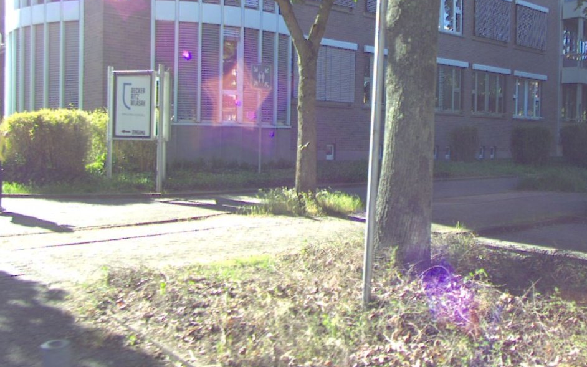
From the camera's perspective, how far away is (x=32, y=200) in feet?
36.5

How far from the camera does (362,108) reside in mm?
24283

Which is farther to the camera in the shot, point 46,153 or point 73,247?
point 46,153

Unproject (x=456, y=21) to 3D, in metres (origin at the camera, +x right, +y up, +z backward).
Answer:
(7.51, 7.20, -28.21)

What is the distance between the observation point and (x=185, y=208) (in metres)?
10.4

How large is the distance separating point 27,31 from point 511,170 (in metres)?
16.6

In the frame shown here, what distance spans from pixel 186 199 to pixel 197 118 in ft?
24.8

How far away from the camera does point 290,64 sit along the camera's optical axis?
87.6 ft

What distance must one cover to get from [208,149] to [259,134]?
6.00ft

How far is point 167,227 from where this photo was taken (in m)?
8.58

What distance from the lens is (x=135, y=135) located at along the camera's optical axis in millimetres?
12533

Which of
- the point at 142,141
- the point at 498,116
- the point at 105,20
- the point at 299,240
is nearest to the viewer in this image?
the point at 299,240

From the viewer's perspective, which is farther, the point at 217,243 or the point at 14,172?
the point at 14,172

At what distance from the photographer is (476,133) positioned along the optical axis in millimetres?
25592

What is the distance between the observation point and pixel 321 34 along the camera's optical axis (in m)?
10.6

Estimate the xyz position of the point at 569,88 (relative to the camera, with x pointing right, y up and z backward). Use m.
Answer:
(15.98, 5.34, -35.68)

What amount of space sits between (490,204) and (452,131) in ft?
45.9

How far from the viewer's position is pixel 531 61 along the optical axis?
32.4 m

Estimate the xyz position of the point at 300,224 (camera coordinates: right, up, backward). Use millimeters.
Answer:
(103, -570, -9014)

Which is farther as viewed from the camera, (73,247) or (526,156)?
(526,156)

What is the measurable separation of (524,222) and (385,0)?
24.0 feet

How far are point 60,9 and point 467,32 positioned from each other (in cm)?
1827

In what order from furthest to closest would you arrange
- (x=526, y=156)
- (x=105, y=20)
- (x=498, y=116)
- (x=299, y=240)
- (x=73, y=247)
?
(x=498, y=116) > (x=526, y=156) > (x=105, y=20) > (x=299, y=240) > (x=73, y=247)
